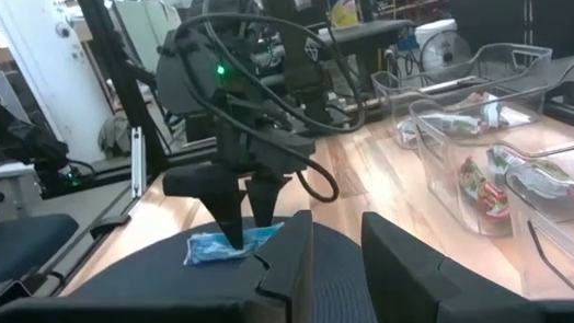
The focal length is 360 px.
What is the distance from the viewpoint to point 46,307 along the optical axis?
0.121 ft

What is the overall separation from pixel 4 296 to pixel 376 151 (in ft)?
1.72

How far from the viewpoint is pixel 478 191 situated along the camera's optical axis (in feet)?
1.22

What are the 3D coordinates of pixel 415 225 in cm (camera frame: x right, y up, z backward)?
(14.4, -7.1, -39.0)

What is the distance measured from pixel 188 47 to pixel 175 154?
1.776ft

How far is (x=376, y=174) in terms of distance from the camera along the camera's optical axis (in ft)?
1.73

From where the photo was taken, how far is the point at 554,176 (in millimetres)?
355

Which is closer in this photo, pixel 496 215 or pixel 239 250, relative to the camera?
pixel 496 215

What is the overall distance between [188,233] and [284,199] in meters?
0.14

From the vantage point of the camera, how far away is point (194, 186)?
13.19 inches

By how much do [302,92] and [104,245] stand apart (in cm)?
44.4

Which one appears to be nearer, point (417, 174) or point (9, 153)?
point (417, 174)

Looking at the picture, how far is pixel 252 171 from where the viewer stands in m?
0.40

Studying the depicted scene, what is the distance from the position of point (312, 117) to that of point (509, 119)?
0.36 metres

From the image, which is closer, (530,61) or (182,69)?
(182,69)

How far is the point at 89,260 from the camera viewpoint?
1.675 ft

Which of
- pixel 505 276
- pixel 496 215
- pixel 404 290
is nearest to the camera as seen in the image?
pixel 404 290

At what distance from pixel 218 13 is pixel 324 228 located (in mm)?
262

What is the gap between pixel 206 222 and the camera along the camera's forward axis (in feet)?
1.72

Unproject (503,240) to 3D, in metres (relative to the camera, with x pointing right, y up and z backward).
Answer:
(0.208, -0.076, -0.330)

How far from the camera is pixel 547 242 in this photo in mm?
210

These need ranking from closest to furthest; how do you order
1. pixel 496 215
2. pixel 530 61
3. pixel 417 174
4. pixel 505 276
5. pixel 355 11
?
pixel 505 276
pixel 496 215
pixel 417 174
pixel 530 61
pixel 355 11

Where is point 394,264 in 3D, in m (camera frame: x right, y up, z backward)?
(0.023, -0.022, -0.075)
